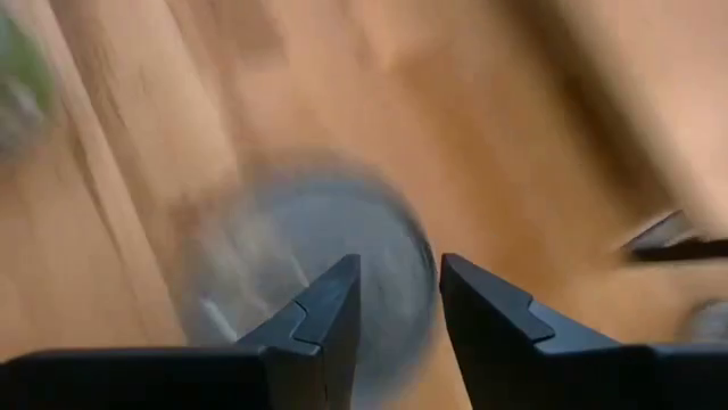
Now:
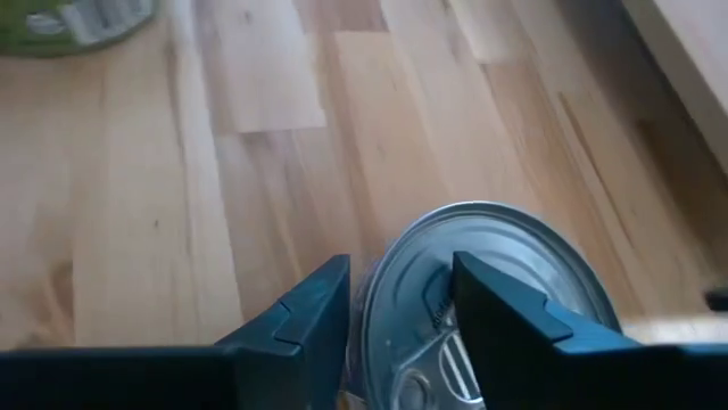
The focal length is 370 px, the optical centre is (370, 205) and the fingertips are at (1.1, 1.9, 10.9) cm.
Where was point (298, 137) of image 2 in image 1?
[216, 193]
